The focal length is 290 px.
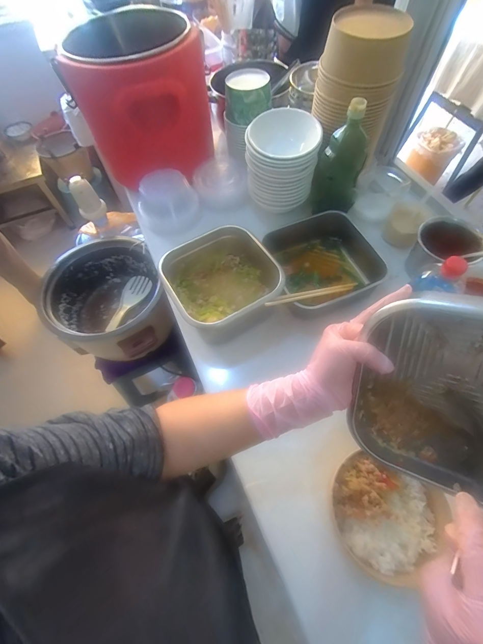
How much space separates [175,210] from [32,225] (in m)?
1.659

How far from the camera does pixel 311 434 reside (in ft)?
1.464

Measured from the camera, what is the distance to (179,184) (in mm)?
632

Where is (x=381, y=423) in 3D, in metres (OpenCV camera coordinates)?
(0.167, 0.121, 0.343)

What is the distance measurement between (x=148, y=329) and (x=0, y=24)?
163.1 cm

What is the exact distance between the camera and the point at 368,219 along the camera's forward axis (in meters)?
0.644

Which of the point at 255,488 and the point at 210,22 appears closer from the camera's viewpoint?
the point at 255,488

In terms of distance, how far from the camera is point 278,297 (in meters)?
0.474

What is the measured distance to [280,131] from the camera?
22.00 inches

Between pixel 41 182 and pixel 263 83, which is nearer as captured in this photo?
pixel 263 83

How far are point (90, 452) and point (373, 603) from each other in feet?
1.286

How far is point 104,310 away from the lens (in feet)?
3.018

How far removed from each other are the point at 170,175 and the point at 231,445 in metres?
0.567

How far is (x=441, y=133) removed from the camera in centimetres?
173.5

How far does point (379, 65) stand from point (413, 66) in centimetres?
14.4

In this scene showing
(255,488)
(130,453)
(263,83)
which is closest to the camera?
(130,453)

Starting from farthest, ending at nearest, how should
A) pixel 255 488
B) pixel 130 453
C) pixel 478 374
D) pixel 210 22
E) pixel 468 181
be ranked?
1. pixel 468 181
2. pixel 210 22
3. pixel 255 488
4. pixel 478 374
5. pixel 130 453

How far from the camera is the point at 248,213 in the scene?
0.706m

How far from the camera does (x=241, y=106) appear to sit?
2.091 feet

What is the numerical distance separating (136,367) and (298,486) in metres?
0.709

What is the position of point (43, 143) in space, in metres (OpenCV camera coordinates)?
(-1.100, -0.993, 1.602)

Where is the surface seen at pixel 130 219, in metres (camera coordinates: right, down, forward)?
(-0.396, -0.367, 1.030)

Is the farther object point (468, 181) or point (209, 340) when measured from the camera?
point (468, 181)
